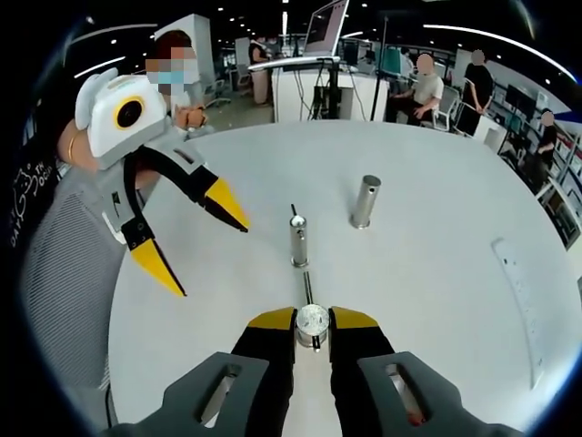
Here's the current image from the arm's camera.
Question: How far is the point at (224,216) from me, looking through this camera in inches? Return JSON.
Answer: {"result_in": 5.9}

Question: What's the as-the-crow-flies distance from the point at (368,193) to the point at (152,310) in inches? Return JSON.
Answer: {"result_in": 10.6}

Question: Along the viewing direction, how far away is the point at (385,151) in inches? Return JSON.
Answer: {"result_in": 14.1}

